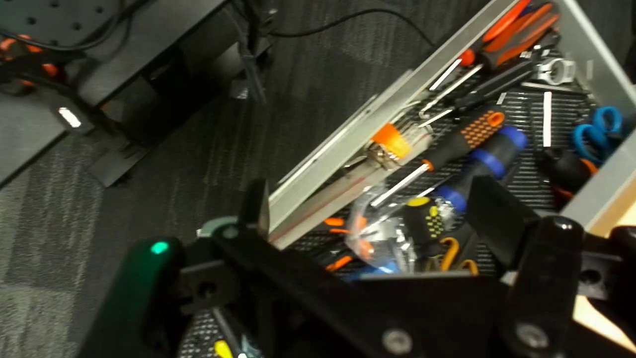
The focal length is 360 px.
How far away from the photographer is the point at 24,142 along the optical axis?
31.7cm

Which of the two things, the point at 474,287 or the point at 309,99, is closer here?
the point at 474,287

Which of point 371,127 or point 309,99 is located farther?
point 309,99

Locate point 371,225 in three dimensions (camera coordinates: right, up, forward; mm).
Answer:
(56, -48, 383)

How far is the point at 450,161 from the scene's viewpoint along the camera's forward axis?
0.42m

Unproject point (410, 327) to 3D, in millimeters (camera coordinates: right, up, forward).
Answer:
(17, -27, 67)

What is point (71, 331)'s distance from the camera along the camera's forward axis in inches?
35.76

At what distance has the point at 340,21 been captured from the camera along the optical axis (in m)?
1.08

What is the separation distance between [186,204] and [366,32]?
72.0 cm

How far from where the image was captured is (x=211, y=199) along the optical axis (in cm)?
98.3

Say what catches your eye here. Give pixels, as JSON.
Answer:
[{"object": "stubby screwdriver", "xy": [421, 220]}]

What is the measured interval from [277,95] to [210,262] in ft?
3.19

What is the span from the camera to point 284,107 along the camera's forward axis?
103.2cm

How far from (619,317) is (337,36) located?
107.4 centimetres

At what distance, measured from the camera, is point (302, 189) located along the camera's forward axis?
0.33 m

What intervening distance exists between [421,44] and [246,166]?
65.1cm

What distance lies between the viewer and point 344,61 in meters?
1.07

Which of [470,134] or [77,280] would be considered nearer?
[470,134]
